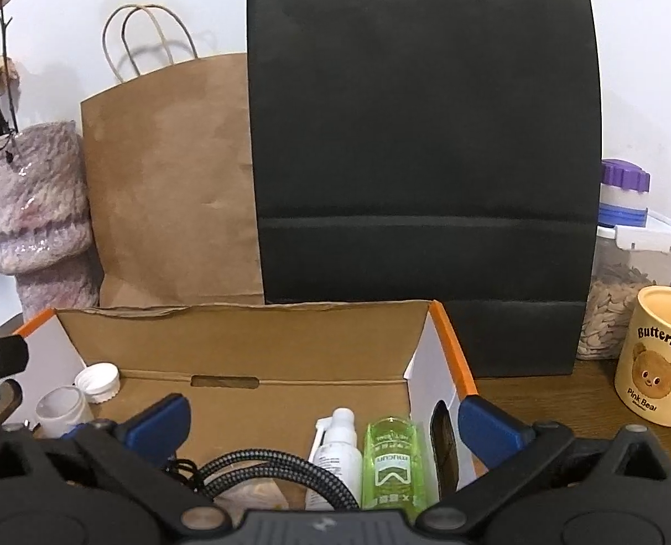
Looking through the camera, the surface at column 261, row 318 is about 30.0 cm away.
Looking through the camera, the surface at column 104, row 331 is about 31.7 cm away.
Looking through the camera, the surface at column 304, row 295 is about 31.4 cm away.
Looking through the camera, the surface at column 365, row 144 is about 27.5 cm away.
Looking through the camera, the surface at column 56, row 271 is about 37.4 cm away.
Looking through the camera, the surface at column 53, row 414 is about 25.1 cm away.
